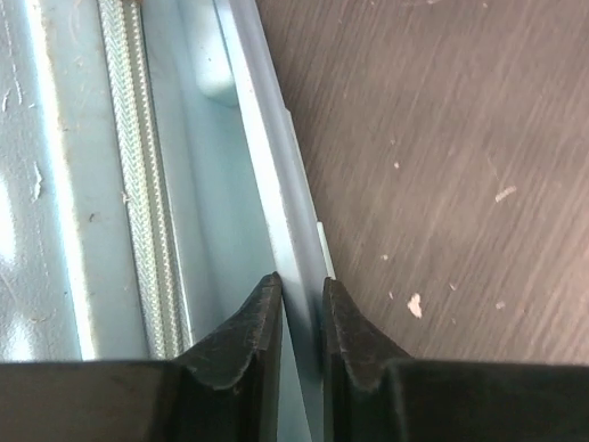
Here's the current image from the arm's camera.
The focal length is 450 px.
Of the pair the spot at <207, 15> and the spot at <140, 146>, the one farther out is the spot at <207, 15>.
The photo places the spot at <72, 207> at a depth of 13.0cm.
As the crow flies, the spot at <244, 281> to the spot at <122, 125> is 6.8cm.
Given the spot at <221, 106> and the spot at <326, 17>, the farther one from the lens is the spot at <326, 17>.
